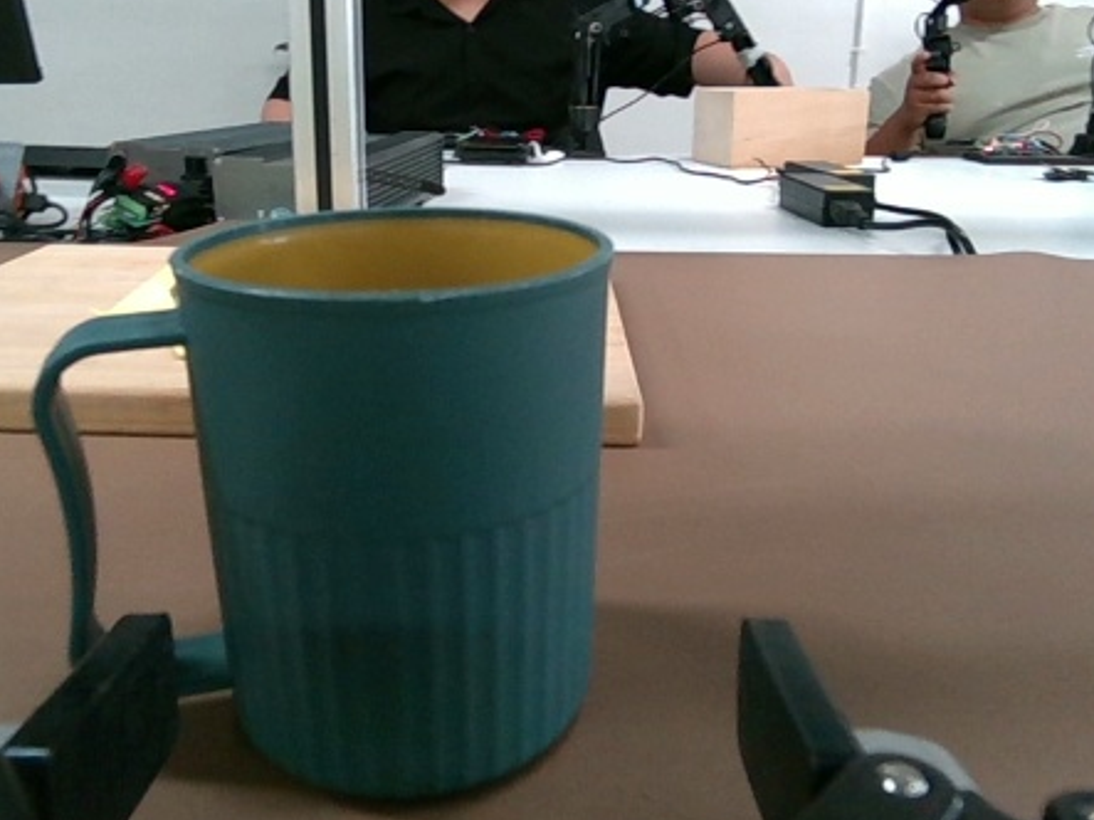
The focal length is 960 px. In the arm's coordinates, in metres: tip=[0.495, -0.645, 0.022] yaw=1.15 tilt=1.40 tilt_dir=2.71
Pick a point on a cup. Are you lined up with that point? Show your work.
Cup: pixel (398, 495)
Where the gripper would land if it went straight down: (456, 671)
Gap right in the picture ≈ -0.009 m
Gap up in the picture ≈ -0.001 m
Picture right, in the arm's axes = (cos(yaw), sin(yaw)) = (cos(1.15), sin(1.15)) = (0.408, 0.913)
Picture up, in the arm's axes = (-sin(yaw), cos(yaw)) = (-0.913, 0.408)
Move = gap right · picture right + gap up · picture up = -0.009 · (0.408, 0.913) + (-0.001) · (-0.913, 0.408) = (-0.003, -0.009) m
Goal = tip + move = (0.495, -0.645) + (-0.003, -0.009) = (0.492, -0.654) m
Distance to move = √((-0.003)² + (-0.009)²) = 0.009 m
Lined up (within 0.02 m)? 0.009 < 0.02, so yes
